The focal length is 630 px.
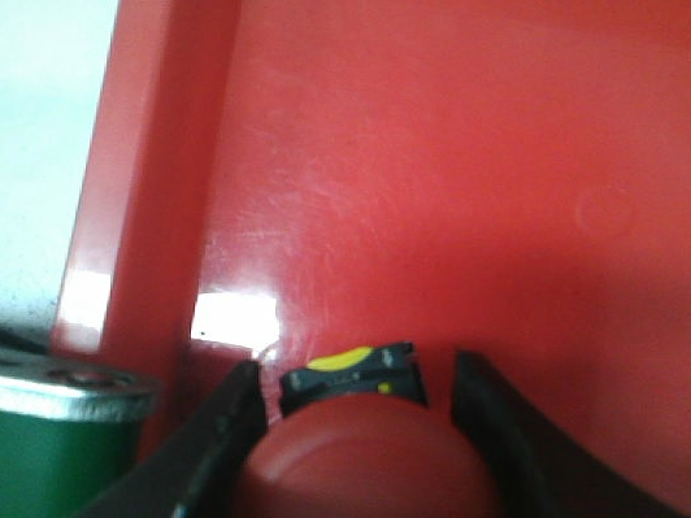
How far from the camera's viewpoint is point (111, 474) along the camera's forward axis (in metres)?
0.13

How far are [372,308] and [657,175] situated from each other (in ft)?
0.30

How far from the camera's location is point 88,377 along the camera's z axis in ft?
0.41

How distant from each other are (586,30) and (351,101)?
0.07 metres

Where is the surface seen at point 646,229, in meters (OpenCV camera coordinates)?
(0.088, -0.009, 0.185)

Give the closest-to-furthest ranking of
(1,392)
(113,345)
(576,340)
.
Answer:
(1,392) → (113,345) → (576,340)

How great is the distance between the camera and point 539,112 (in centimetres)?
18.9

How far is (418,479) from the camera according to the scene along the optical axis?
0.09 meters

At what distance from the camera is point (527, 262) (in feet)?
0.60

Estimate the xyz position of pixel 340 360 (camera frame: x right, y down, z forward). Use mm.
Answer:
(-1, 22, 136)

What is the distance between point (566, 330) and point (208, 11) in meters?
0.14

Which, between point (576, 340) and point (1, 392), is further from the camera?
point (576, 340)

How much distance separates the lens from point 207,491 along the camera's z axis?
3.14 inches

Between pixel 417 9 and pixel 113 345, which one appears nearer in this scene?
pixel 113 345

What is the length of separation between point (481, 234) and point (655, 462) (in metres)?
0.08

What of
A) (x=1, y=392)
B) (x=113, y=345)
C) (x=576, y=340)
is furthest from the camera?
(x=576, y=340)

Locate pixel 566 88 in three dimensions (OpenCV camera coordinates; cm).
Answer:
(6.7, -5.1, 18.9)

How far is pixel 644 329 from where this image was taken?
18.1cm

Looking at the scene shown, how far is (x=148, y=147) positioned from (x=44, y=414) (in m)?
0.08

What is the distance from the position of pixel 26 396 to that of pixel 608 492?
0.10 m

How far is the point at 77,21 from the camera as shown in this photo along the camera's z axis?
0.647ft

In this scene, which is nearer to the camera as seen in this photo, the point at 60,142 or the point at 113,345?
the point at 113,345

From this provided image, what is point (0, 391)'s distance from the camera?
0.12 metres
